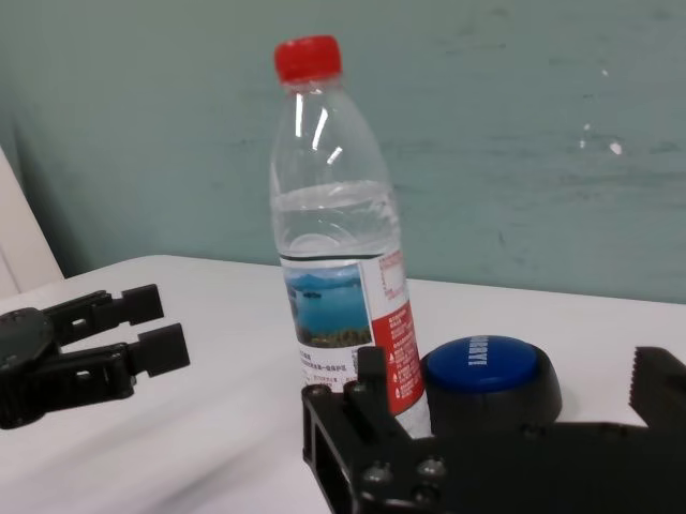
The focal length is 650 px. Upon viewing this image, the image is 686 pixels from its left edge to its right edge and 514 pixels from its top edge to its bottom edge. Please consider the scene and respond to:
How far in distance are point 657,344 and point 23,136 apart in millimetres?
1143

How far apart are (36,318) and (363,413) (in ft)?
0.77

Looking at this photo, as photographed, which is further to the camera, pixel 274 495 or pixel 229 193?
pixel 229 193

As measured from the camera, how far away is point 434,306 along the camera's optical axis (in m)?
0.59

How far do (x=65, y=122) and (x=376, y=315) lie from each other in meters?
0.93

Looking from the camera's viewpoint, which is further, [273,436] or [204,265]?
[204,265]

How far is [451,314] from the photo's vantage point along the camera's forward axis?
568 mm

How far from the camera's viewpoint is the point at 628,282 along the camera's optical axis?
1.758 feet

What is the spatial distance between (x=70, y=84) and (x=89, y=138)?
0.287ft

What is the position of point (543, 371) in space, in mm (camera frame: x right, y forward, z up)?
(106, 362, -58)

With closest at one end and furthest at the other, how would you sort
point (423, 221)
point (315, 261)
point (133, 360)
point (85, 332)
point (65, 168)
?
point (133, 360), point (315, 261), point (85, 332), point (423, 221), point (65, 168)

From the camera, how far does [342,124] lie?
0.31m

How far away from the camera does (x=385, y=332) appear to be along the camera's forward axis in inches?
12.61

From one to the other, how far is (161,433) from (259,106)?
1.446 feet

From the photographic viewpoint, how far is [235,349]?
566 mm

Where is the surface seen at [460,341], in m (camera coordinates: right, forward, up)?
(0.067, 0.406, -0.047)

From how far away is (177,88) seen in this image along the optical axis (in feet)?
2.79

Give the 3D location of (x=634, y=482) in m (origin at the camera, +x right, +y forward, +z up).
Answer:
(0.045, 0.106, -0.035)

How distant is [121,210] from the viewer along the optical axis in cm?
104.7

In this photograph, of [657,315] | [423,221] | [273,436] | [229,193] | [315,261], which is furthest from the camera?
[229,193]

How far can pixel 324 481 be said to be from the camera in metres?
0.14

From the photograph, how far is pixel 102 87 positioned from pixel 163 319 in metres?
0.46

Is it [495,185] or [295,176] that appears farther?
[495,185]
